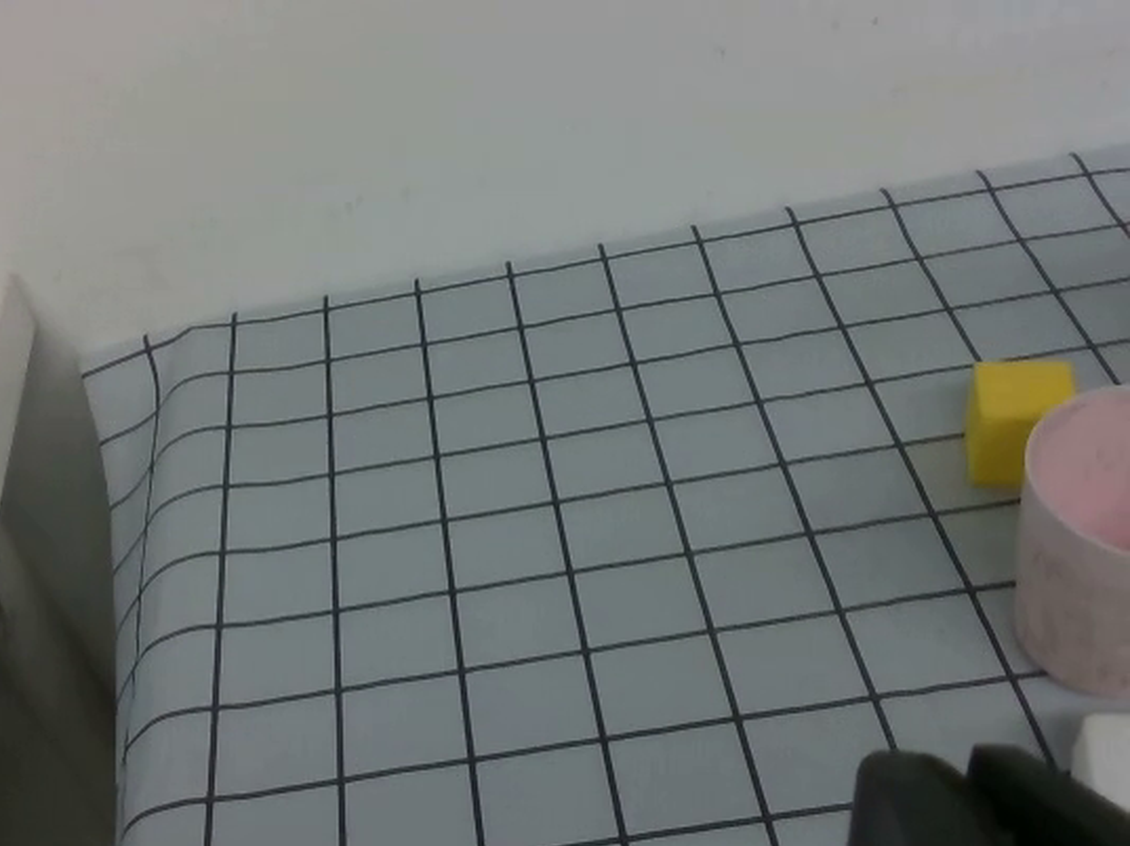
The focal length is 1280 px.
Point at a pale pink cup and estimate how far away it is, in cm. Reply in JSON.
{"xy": [1076, 489], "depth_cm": 45.8}
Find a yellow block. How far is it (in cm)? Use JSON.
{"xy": [1011, 390], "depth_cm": 54.5}
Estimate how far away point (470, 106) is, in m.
0.670
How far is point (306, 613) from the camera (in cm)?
56.7
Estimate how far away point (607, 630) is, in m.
0.535
